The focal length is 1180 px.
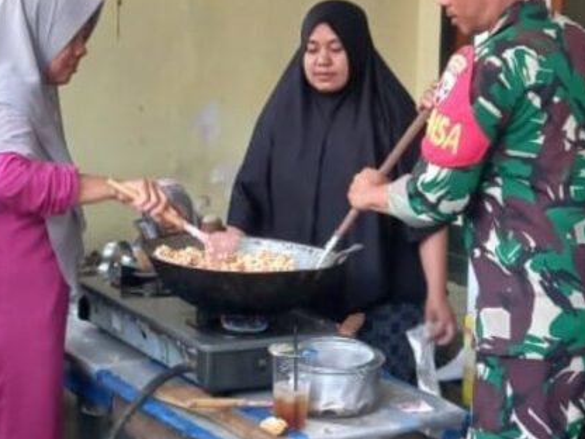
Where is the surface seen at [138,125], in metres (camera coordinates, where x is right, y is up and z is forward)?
(-0.72, 0.44, 5.51)

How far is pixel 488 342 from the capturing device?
7.15 feet

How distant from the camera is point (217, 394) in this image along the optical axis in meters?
2.36

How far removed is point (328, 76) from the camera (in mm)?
2993

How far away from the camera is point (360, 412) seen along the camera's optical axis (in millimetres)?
2300

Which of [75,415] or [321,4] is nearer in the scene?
[321,4]

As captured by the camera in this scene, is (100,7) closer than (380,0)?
Yes

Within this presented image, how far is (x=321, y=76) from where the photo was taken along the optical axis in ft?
9.84

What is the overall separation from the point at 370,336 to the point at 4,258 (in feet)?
3.13

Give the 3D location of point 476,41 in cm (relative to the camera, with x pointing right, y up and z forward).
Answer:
(35, 34, 223)

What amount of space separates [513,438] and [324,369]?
14.6 inches

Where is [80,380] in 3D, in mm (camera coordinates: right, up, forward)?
(-502, -382, 2780)

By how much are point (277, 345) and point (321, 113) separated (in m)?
0.90

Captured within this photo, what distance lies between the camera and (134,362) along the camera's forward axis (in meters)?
2.68

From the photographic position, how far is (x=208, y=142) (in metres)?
5.76

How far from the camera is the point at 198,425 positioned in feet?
7.32

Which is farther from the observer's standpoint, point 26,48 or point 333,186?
point 333,186

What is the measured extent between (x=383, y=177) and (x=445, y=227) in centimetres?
17

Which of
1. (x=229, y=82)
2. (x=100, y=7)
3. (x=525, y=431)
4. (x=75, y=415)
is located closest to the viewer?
(x=525, y=431)

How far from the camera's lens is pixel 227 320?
97.1 inches

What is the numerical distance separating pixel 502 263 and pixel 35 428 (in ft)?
3.44

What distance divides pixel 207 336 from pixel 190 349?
0.04 metres

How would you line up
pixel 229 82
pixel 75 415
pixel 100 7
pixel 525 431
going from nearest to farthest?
pixel 525 431
pixel 100 7
pixel 75 415
pixel 229 82
